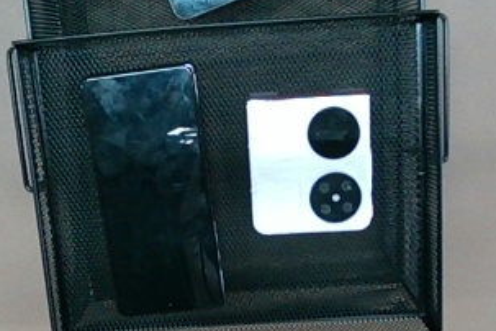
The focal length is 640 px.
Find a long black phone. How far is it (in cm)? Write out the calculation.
Position in the image: (141, 115)
Edges: (136, 73), (170, 311)
Size in pixels = sqrt((170 - 136)**2 + (311 - 73)**2) = 240 px
True size ~ 15.6 cm
Distance from the camera = focal length * true size / size in pixels = 640 * 15.6 / 240 = 41.6 cm
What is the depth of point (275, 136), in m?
0.383
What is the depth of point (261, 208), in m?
0.394
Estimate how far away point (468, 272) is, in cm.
54.6
